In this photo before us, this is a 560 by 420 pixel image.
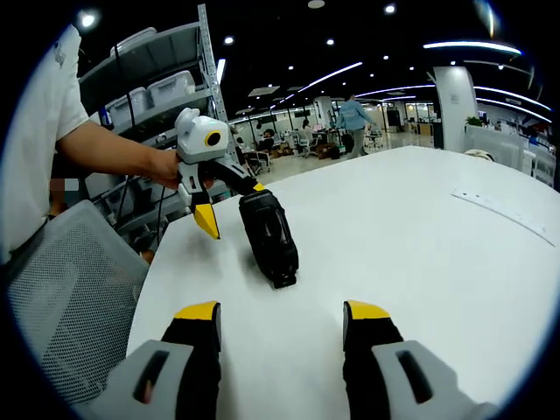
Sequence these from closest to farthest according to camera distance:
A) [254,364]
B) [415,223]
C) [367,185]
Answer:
[254,364], [415,223], [367,185]

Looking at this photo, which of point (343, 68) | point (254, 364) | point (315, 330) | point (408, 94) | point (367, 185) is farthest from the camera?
point (408, 94)

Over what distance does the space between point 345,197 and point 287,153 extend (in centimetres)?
552.8

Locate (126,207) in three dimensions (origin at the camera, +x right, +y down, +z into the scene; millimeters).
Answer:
(-1123, -63, 978)

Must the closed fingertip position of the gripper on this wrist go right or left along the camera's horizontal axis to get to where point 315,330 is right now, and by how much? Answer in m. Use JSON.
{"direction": "right", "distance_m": 0.023}

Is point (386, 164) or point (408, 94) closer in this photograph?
point (386, 164)

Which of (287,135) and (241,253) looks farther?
(287,135)

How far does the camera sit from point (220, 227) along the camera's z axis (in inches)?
14.41

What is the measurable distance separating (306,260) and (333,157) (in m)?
4.647

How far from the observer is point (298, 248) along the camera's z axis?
0.243 meters

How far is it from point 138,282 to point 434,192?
0.590 metres

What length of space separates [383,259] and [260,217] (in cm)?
14.3

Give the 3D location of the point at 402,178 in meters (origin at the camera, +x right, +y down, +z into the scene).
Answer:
(0.297, -0.096, 0.386)

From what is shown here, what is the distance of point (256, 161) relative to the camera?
176.76 inches

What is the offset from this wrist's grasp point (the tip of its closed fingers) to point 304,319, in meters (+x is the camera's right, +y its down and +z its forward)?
(0.015, 0.028, 0.017)

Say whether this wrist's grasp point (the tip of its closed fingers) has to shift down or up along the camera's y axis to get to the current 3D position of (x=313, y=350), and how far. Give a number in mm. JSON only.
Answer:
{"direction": "down", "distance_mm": 41}

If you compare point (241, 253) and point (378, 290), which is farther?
point (241, 253)

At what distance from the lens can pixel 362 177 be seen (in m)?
0.449

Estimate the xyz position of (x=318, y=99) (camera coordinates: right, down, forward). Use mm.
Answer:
(1141, -3814, 5079)

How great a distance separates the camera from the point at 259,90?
4464 millimetres

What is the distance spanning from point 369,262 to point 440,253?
0.306 feet

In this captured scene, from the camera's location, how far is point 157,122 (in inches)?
32.88

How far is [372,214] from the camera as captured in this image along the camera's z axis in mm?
272

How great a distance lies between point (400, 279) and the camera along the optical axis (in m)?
0.149

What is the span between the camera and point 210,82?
736mm

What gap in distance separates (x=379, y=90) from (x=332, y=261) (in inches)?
272.55

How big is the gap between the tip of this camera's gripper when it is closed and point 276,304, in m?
0.048
